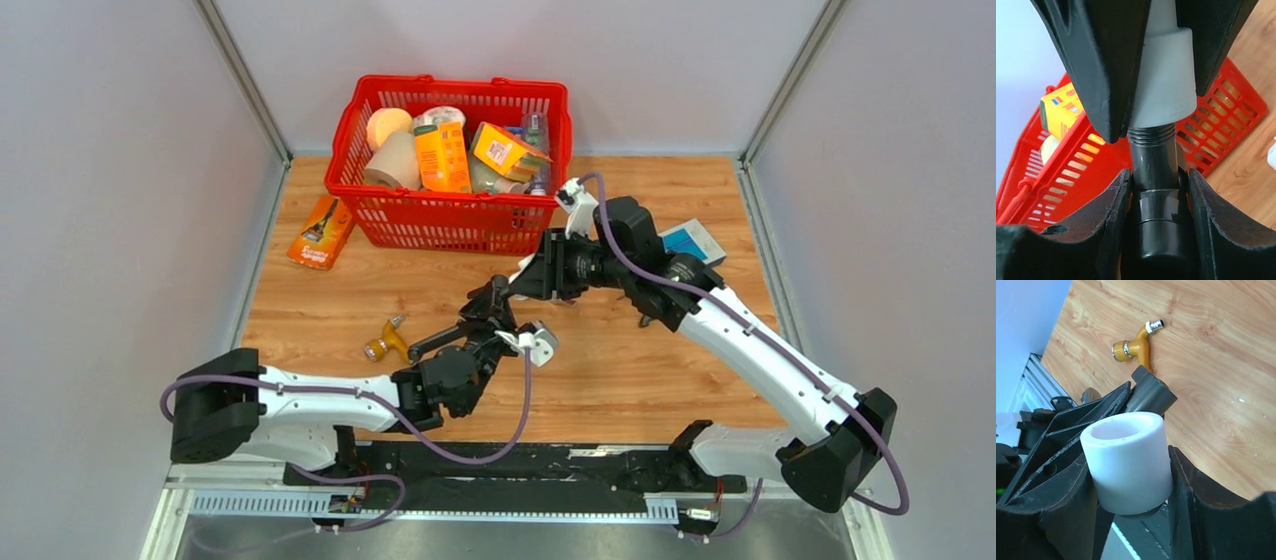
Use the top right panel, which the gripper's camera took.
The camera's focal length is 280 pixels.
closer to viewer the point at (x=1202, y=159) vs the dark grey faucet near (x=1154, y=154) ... the dark grey faucet near (x=1154, y=154)
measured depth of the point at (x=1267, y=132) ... 0.39 m
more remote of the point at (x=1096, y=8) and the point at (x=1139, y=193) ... the point at (x=1139, y=193)
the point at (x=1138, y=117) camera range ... 0.10 m
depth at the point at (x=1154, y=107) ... 0.10 m
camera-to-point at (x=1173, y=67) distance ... 0.09 m
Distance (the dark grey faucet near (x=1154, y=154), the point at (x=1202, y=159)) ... 0.32 m
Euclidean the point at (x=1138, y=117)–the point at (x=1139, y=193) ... 0.03 m
